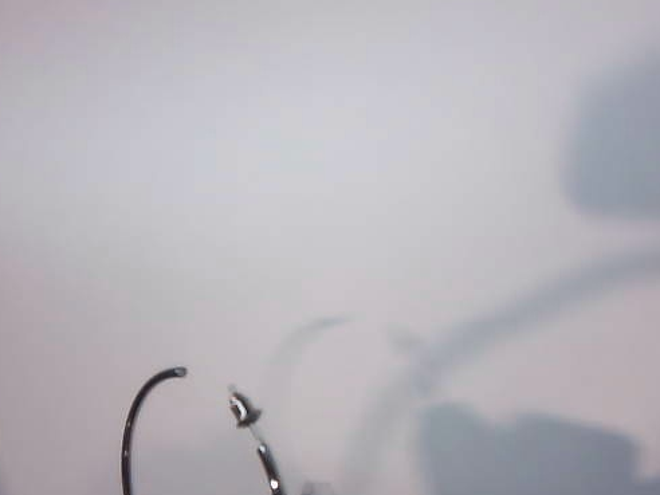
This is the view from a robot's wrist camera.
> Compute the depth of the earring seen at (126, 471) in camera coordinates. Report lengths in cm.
~19.7 cm
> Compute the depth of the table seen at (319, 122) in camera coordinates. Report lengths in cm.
~15.2 cm
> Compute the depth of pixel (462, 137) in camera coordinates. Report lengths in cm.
~12.9 cm
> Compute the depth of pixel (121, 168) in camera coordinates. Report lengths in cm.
~20.4 cm
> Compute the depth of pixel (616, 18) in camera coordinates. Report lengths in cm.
~10.9 cm
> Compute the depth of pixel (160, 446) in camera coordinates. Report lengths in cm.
~19.1 cm
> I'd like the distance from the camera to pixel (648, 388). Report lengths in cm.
~10.8 cm
